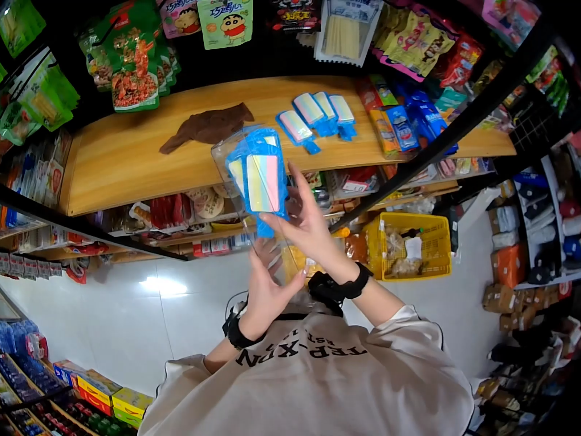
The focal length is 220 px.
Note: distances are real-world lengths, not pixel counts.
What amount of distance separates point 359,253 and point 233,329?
1.144 meters

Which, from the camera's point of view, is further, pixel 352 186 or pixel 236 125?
pixel 352 186

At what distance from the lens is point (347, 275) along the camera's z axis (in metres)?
0.311

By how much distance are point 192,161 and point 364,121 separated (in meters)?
0.416

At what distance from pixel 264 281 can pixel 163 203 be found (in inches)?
14.20

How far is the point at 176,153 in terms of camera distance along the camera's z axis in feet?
1.366

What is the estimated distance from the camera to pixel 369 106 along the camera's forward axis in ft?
1.608

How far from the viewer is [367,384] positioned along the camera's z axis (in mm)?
187

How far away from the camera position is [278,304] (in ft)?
1.023

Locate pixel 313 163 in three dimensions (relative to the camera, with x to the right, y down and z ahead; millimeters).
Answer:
(50, -112, 456)

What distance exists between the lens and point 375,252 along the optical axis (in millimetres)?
1245

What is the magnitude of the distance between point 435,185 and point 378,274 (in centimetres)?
58.4

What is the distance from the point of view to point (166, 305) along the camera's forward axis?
3.695 ft

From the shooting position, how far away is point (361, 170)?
58.4cm

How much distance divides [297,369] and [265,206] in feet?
0.704

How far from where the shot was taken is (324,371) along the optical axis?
8.54 inches

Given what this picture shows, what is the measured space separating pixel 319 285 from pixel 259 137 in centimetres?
25.5

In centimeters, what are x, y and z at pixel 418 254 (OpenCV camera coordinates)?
(94.8, 26.5, 143.9)

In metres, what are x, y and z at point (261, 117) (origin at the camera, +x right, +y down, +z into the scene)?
(-0.063, -0.224, 0.462)
